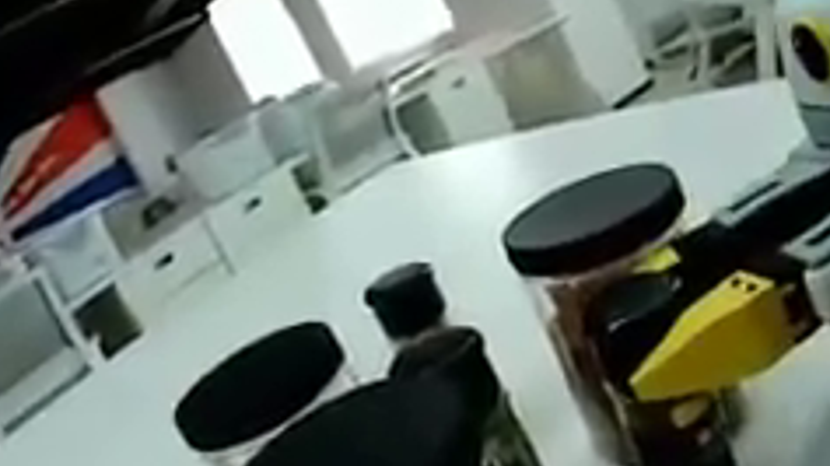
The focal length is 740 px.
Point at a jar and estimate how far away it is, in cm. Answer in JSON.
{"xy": [292, 369], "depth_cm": 31.7}
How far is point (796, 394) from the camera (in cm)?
33.0
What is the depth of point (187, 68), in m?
6.165
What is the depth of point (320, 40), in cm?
587.0
